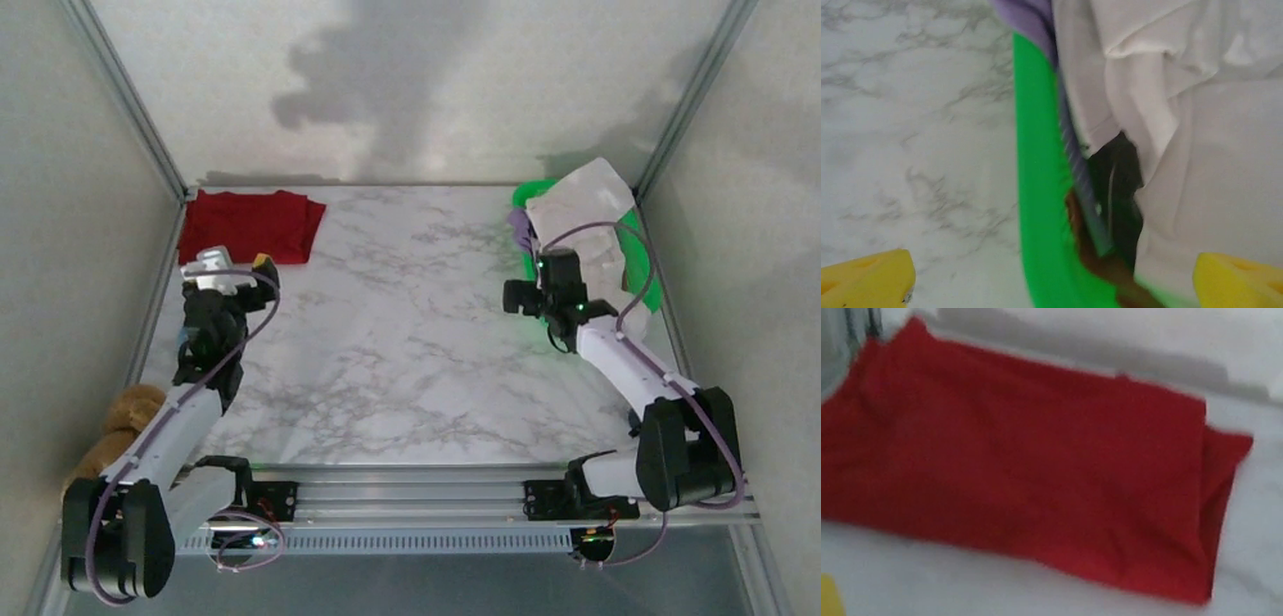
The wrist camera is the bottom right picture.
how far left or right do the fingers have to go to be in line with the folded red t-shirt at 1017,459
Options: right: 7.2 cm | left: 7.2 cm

left: 7.2 cm

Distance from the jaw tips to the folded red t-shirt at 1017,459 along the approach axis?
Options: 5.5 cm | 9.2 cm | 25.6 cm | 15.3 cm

25.6 cm

